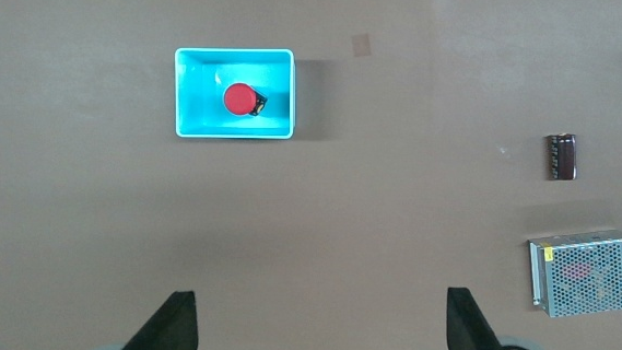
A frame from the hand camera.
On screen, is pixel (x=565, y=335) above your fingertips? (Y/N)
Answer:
N
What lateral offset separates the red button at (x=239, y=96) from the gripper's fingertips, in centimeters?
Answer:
left 12.3 centimeters
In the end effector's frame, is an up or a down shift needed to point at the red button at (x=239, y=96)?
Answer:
up
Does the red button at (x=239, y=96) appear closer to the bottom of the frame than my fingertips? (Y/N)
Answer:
N
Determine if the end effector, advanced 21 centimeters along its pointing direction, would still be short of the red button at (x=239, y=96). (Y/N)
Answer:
Y
